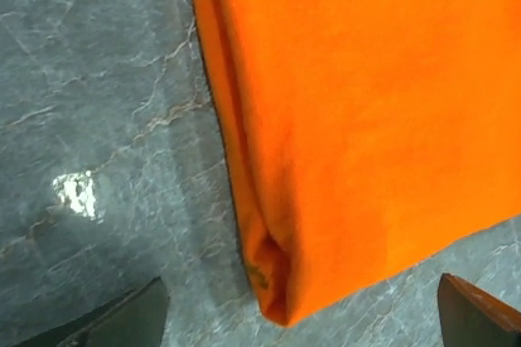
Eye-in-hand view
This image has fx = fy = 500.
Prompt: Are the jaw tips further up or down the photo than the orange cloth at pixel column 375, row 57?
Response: down

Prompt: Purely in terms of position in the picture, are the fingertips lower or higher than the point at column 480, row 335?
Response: higher

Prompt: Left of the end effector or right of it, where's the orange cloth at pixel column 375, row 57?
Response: right

